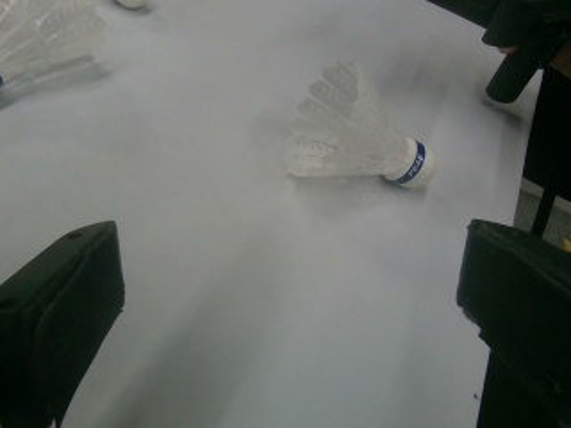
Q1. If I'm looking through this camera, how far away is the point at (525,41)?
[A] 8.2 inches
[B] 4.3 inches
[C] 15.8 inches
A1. A

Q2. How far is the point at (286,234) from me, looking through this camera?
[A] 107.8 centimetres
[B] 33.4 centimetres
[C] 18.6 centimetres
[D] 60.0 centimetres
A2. C

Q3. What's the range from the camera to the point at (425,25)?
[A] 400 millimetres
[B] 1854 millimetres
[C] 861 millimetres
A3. A

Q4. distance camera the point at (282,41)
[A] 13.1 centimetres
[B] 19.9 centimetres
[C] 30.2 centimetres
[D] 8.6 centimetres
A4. C

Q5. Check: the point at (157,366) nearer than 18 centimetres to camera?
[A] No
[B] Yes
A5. B

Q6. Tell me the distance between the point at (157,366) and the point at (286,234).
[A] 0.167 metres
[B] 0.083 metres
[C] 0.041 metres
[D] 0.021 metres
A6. B

